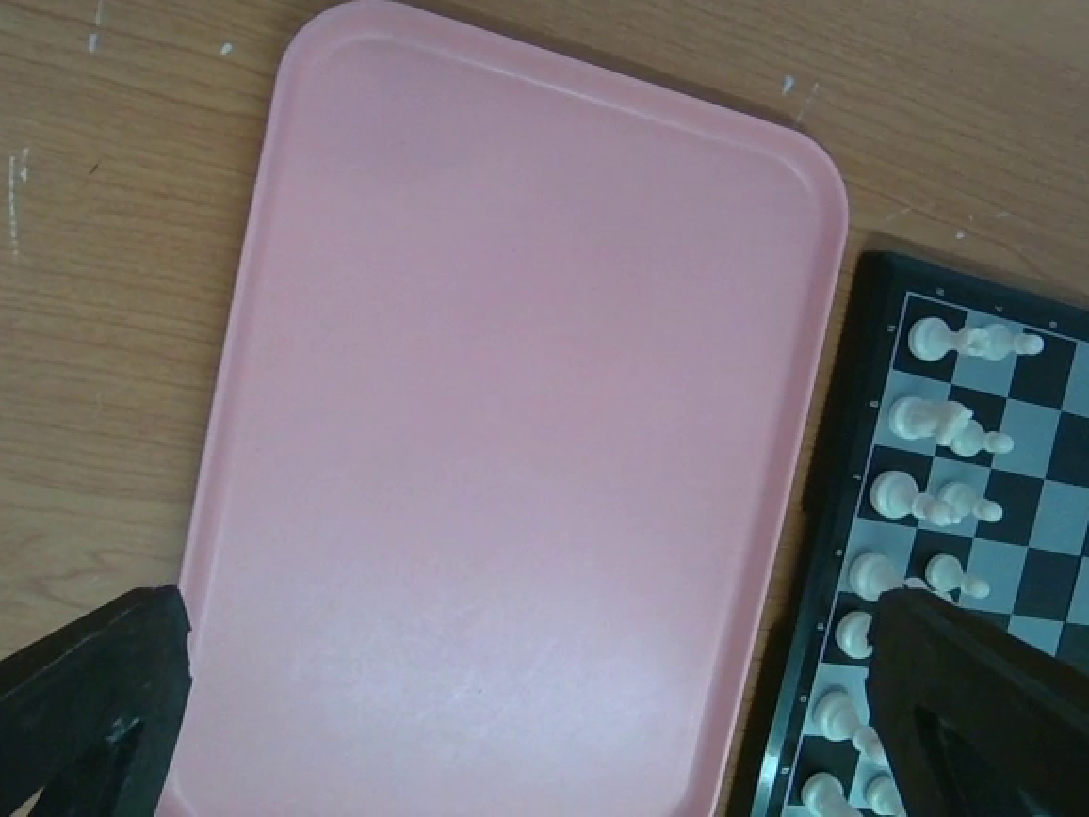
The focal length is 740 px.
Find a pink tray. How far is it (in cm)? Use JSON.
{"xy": [534, 298], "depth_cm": 27.5}
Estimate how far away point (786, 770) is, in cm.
30.9
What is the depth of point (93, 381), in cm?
24.1
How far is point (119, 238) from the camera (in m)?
0.24
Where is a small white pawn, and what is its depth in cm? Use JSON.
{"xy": [993, 511], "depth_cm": 29.3}
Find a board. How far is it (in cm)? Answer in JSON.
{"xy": [1056, 561], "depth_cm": 33.4}
